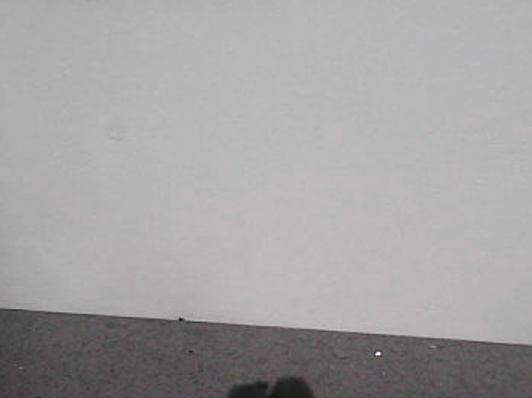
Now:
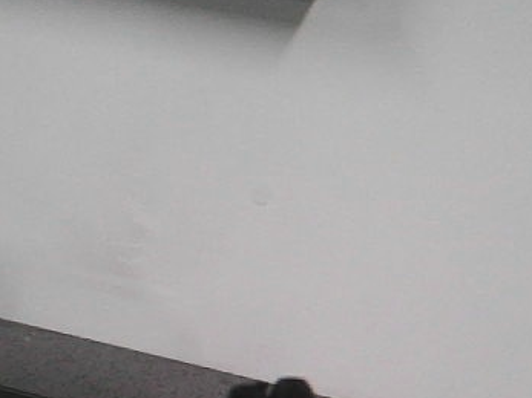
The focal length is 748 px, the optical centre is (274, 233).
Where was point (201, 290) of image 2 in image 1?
[71, 236]
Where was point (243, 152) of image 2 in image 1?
[88, 86]
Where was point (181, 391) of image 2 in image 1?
[65, 341]
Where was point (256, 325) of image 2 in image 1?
[135, 263]
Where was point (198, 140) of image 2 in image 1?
[38, 79]
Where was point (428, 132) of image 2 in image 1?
[275, 41]
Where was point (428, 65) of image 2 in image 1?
out of view
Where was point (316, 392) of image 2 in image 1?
[207, 320]
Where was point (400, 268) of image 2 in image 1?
[270, 184]
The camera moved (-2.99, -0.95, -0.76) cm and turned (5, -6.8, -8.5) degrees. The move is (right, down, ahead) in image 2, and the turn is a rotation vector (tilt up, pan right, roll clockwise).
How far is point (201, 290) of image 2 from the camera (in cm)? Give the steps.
Same point in image 1: (71, 236)
Lens distortion: small
Corrected for the turn = (71, 236) rotated by (-5, 6.8, 8.5) degrees = (160, 277)
Shift in x = 160 - 201 = -41 px
Pixels from centre = 160 - 274 = -114 px
Depth = (focal length · move right - pixels from centre · move ahead) / shift = (748 · (-2.99) - (-114) · (-0.76)) / (-41) = (-2236.52 - 86.64) / (-41) = -2323.16 / (-41) = 56.7 cm
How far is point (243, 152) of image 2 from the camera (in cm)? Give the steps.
Same point in image 1: (88, 86)
Lens distortion: small
Corrected for the turn = (88, 86) rotated by (-5, 6.8, 8.5) degrees = (200, 137)
Shift in x = 200 - 243 = -43 px
Pixels from centre = 200 - 274 = -74 px
Depth = (focal length · move right - pixels from centre · move ahead) / shift = (748 · (-2.99) - (-74) · (-0.76)) / (-43) = (-2236.52 - 56.24) / (-43) = -2292.76 / (-43) = 53.3 cm
